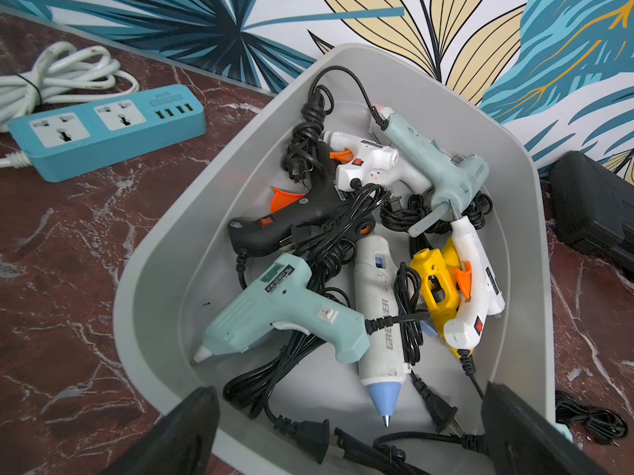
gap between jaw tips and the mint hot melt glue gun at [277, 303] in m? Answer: 0.143 m
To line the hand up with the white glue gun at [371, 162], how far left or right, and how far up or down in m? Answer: 0.025 m to the right, 0.016 m up
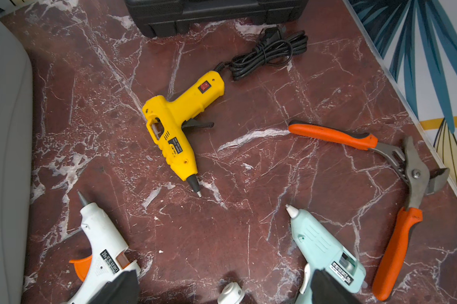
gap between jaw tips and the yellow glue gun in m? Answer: 0.211 m
